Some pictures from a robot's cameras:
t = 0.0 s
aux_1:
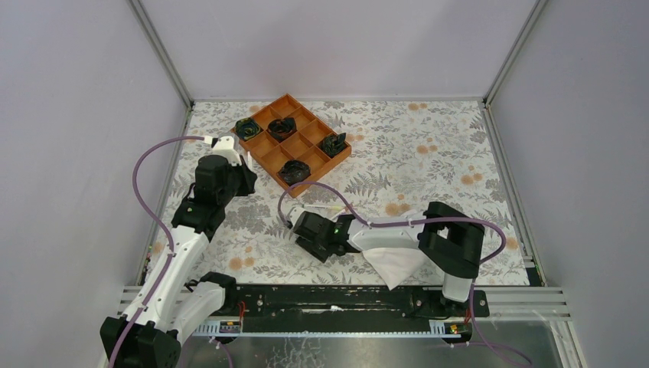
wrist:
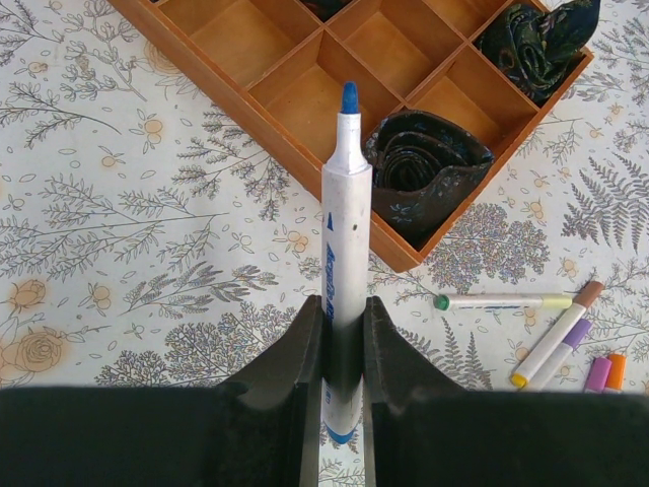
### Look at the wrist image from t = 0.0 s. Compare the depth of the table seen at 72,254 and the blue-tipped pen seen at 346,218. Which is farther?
The table

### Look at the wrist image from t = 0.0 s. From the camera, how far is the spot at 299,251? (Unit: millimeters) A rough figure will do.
Approx. 343 mm

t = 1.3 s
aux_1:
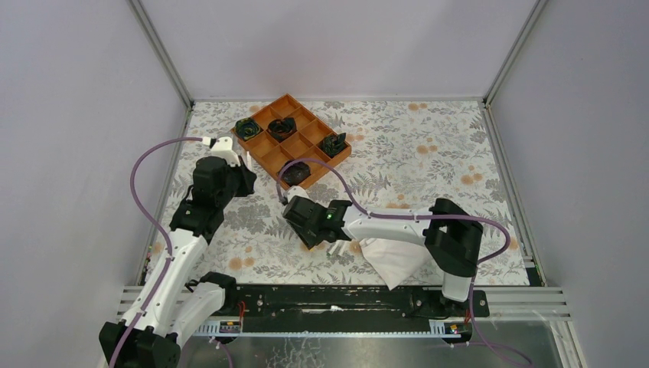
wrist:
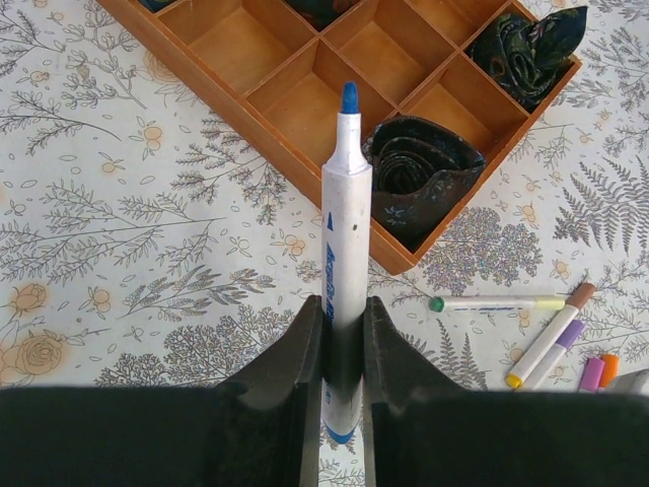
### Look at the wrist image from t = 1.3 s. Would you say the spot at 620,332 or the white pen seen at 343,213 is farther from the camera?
The spot at 620,332

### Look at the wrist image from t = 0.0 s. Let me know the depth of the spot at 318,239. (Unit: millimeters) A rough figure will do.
Approx. 347 mm

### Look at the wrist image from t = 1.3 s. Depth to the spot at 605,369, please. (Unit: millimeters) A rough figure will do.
Approx. 364 mm

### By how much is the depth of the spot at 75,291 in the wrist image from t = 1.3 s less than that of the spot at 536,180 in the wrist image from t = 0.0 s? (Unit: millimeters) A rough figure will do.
74 mm

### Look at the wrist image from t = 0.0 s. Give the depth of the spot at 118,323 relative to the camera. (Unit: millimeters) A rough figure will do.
Approx. 313 mm

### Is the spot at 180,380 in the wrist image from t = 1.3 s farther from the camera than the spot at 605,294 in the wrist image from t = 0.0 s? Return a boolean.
False

